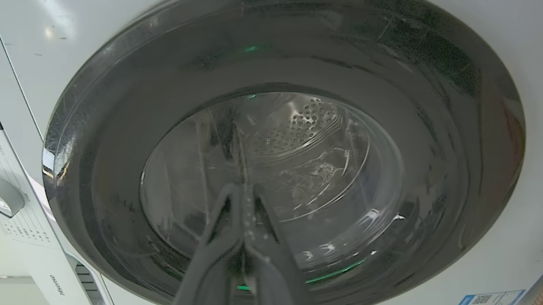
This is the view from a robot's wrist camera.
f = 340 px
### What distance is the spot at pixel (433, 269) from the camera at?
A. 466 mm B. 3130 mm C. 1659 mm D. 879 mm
A

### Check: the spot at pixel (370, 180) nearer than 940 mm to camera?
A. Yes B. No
A

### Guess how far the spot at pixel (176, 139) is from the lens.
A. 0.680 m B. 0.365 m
B

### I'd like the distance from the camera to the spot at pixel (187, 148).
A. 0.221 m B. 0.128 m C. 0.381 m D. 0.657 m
C

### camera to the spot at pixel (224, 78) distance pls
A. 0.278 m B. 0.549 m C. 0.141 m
A

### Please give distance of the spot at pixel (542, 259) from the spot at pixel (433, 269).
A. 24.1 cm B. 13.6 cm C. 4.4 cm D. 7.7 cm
A

